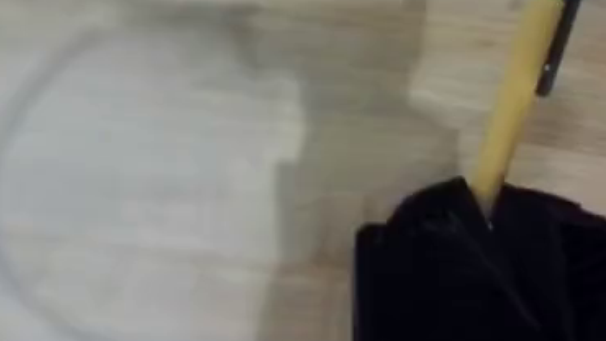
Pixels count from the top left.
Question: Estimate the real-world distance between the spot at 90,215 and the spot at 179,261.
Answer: 55 mm.

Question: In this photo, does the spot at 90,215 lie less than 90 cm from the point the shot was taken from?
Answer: Yes.

